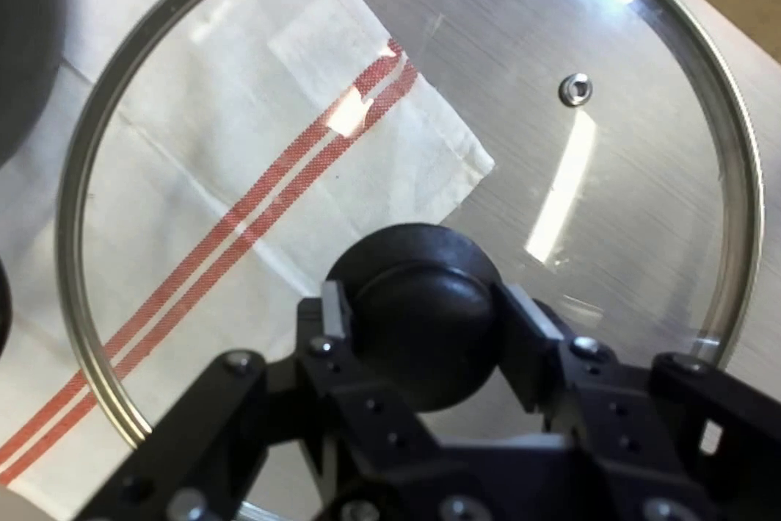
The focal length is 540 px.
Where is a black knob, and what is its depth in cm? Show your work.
Location: (423, 338)
Edge pixels: (397, 225), (457, 403)
Span in pixels = √((457 − 397)² + (403 − 225)²) = 188 px
Real span ≈ 5.6 cm
Distance = focal length × real span ÷ span in pixels = 540 × 5.6 ÷ 188 = 16.1 cm
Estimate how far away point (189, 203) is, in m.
0.32
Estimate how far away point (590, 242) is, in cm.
33.0
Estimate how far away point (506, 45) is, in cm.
29.3
